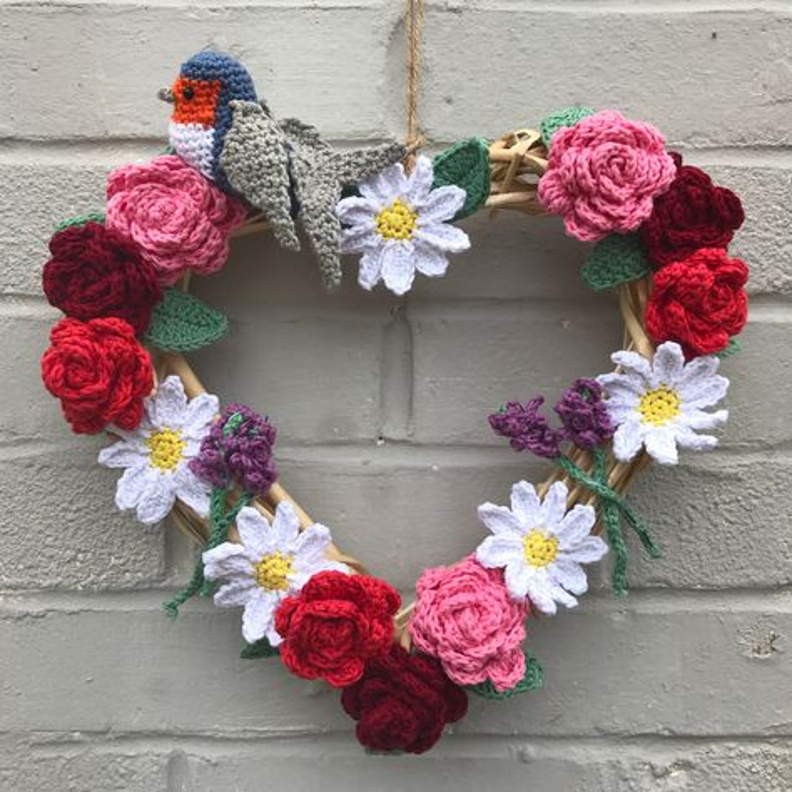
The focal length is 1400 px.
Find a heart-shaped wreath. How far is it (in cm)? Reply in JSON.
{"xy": [393, 243], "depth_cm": 71.1}
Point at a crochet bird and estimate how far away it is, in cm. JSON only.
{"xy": [266, 154], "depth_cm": 67.4}
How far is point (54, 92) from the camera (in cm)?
75.1
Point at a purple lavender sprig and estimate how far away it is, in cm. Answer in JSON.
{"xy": [238, 451], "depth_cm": 69.3}
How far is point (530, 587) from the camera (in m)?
0.701
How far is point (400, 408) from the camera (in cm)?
75.9
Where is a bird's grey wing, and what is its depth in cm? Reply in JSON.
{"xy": [259, 167], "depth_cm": 67.4}
